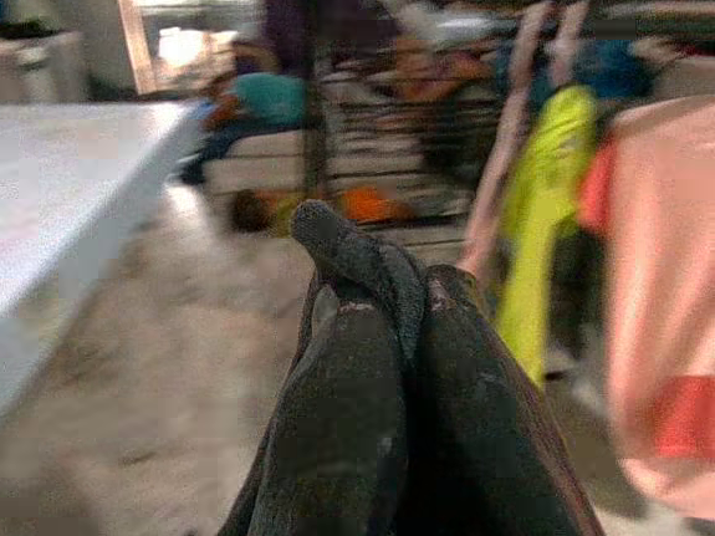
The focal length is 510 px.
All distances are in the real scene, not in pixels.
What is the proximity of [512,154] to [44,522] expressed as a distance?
3.115 feet

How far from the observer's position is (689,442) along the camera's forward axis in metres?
0.64

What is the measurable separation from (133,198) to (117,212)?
0.03 meters

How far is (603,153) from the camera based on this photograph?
2.125ft

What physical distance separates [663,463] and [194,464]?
2.522 ft

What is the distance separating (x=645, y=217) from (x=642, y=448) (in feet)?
1.05

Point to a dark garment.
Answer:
(369, 432)

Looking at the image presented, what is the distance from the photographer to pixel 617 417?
71.2 centimetres

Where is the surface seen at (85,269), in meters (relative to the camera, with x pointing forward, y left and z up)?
(0.290, 0.155, -0.001)

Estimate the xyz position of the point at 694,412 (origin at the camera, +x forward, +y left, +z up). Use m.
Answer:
(0.626, -0.417, -0.178)

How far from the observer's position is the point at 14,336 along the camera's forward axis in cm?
22.9

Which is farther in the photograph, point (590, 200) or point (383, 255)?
point (590, 200)

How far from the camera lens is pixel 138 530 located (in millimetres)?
861

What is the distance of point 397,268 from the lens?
0.08 m

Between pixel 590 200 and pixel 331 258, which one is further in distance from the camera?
pixel 590 200

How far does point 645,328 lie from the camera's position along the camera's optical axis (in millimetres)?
653

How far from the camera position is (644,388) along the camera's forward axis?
67.1cm

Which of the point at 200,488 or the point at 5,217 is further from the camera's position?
the point at 200,488
